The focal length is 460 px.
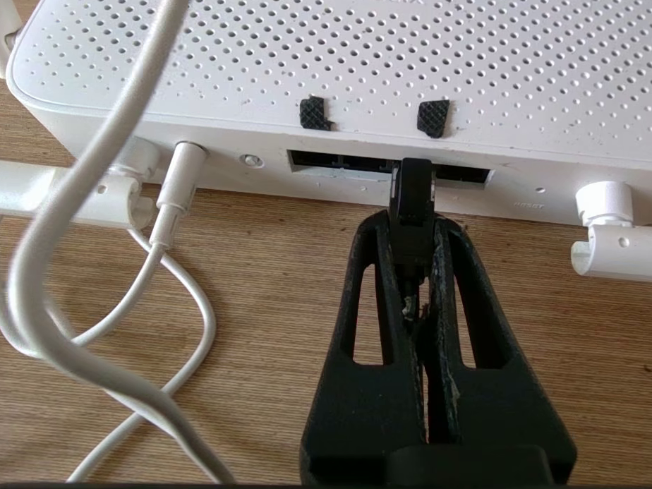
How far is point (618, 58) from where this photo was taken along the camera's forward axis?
0.411 feet

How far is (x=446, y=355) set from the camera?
8.1 centimetres

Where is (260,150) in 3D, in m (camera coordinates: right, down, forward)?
(-0.019, -0.028, 0.137)

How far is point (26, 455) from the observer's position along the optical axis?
0.436ft

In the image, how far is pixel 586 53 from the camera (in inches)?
5.01

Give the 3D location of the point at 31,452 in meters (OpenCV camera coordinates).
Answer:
(-0.083, 0.059, 0.133)

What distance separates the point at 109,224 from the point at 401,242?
8.5cm

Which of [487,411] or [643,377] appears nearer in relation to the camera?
[487,411]

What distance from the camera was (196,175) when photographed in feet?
0.460

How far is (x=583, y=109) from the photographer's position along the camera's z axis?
12.1 cm

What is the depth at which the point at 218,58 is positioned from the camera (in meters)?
0.138

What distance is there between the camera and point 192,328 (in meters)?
0.144

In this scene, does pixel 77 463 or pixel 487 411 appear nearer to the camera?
pixel 487 411

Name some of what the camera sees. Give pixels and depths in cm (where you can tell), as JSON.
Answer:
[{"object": "router", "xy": [375, 65], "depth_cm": 13.3}, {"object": "ethernet cable", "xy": [411, 192]}]

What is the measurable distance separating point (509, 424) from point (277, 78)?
0.362ft

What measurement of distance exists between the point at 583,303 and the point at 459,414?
88 millimetres

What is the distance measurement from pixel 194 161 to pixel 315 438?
97 mm
